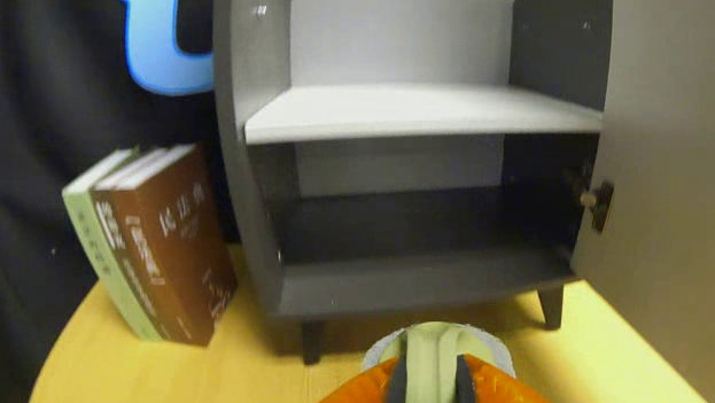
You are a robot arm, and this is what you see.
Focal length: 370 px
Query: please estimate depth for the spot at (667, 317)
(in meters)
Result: 0.215
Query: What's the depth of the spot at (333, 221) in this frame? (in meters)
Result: 0.514
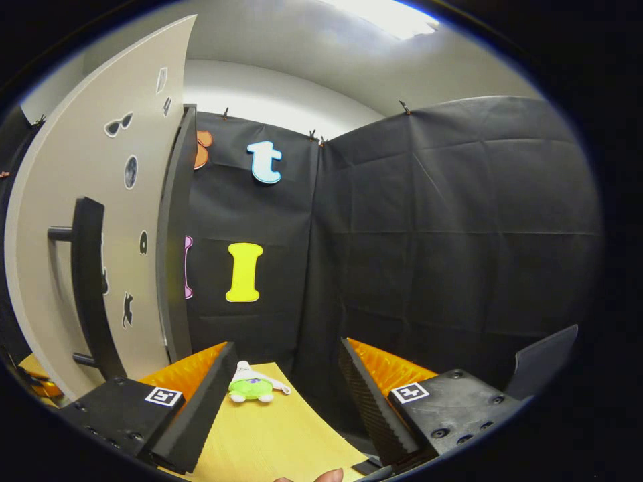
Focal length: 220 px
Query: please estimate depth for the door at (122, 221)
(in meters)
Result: 0.165
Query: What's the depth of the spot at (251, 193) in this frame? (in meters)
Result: 1.040
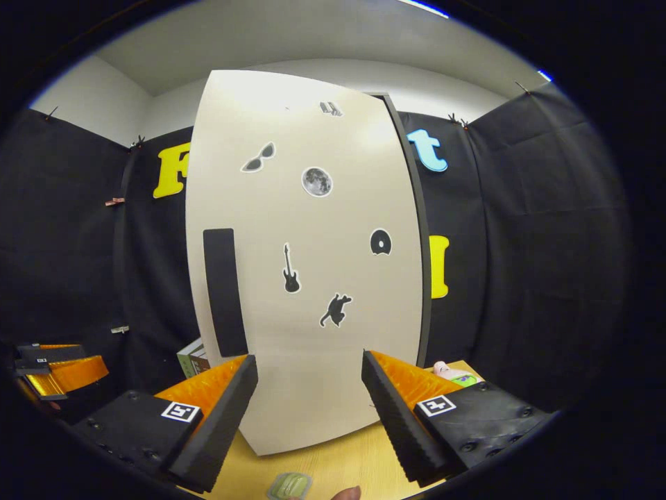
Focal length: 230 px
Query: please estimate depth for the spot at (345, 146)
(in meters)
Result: 0.347
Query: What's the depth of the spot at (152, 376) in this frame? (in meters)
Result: 0.558
